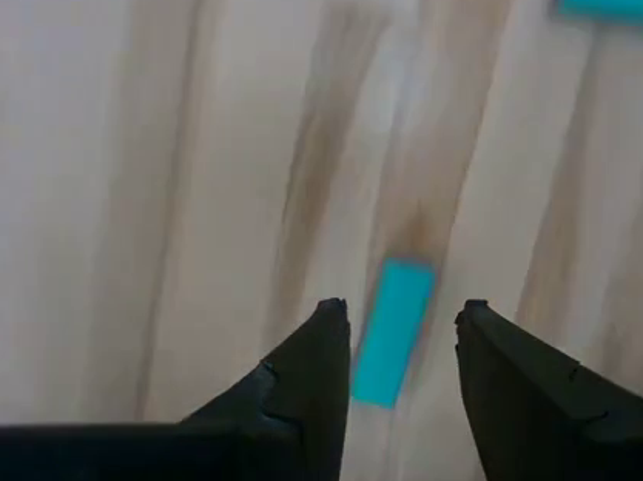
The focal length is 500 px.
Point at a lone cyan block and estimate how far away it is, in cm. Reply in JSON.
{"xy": [387, 356], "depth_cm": 25.3}
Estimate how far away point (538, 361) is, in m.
0.076
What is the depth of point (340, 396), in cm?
8.6
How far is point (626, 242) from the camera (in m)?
0.265
